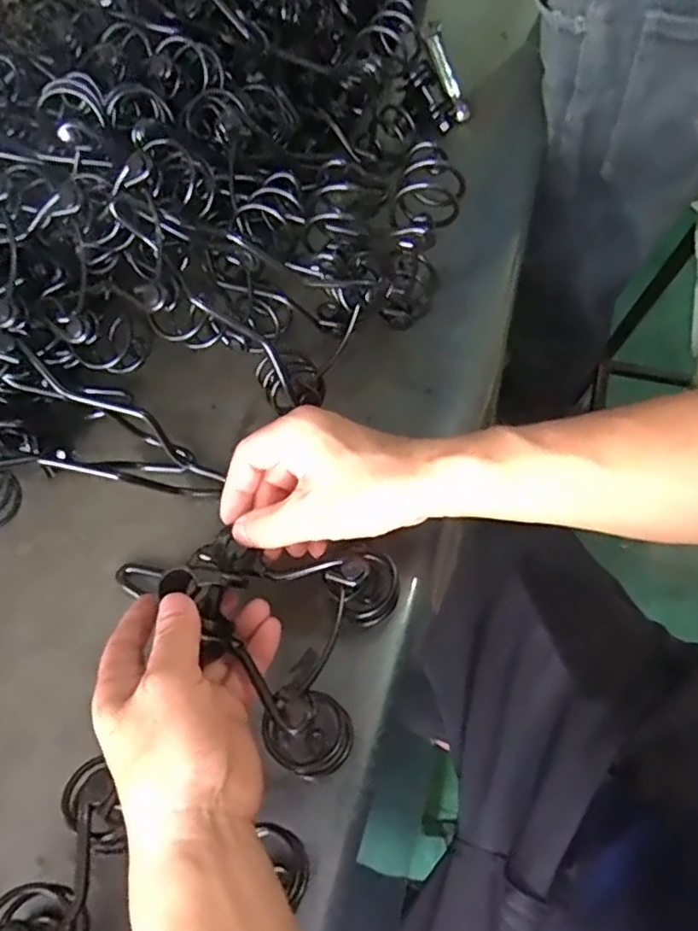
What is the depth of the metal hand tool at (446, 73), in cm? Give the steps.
Edges: (429, 24), (464, 123)
Physical span parallel to the image plane ≈ 10.4 cm
Apparent span = √((464 - 429)² + (123 - 24)²) = 105 px
Focal length ≈ 650 px
Depth = focal length · physical span / apparent span = 650 · 10.4 / 105 = 64.4 cm
